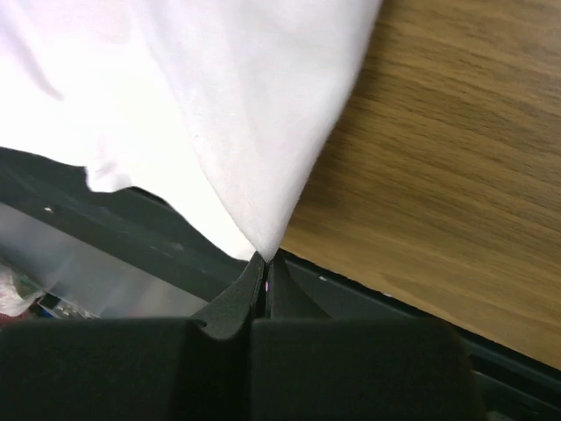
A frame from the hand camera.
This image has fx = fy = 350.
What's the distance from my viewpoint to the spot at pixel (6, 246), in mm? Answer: 485 mm
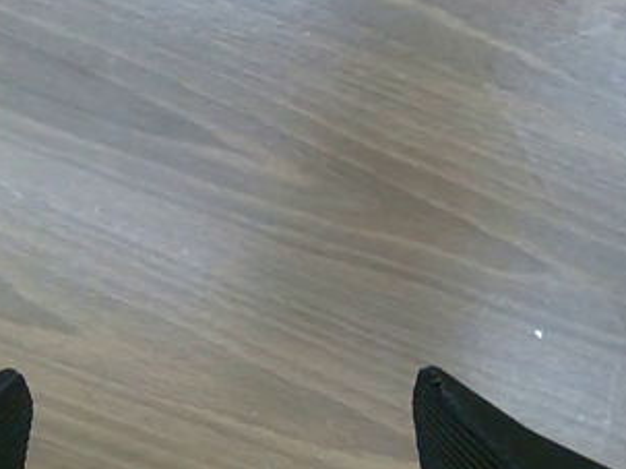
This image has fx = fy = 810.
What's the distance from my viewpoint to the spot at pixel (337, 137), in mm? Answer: 244 mm
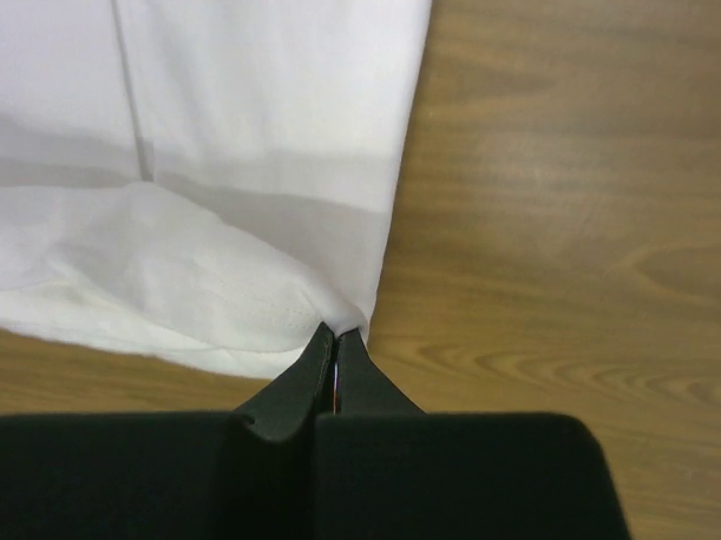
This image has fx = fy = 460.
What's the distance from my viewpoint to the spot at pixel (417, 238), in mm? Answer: 205 mm
